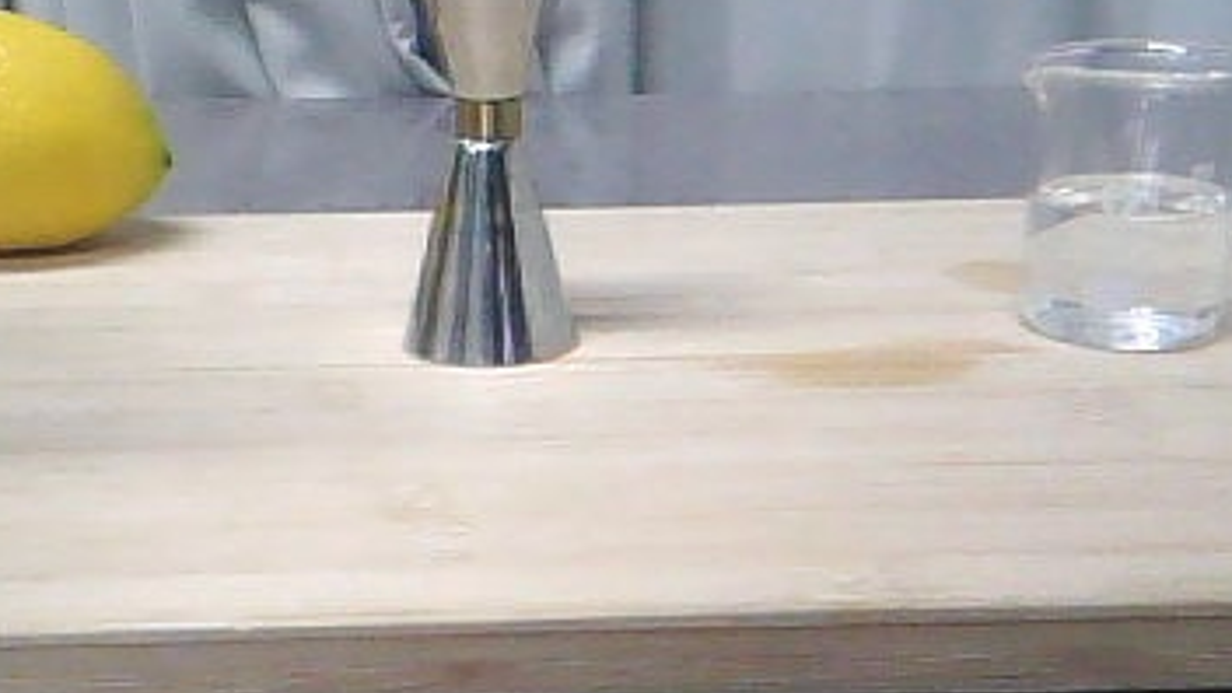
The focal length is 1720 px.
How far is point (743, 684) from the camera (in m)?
0.271
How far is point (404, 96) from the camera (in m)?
0.818
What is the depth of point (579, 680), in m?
0.270
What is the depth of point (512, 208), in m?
0.382
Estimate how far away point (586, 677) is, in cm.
27.0
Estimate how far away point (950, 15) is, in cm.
80.5
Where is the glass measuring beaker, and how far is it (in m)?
(1125, 253), 0.373 m
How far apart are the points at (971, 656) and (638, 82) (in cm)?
60.0
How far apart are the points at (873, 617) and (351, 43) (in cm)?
61.9
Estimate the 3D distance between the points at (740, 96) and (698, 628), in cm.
63.6
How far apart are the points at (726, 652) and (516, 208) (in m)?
0.150
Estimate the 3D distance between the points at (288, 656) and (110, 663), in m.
0.027
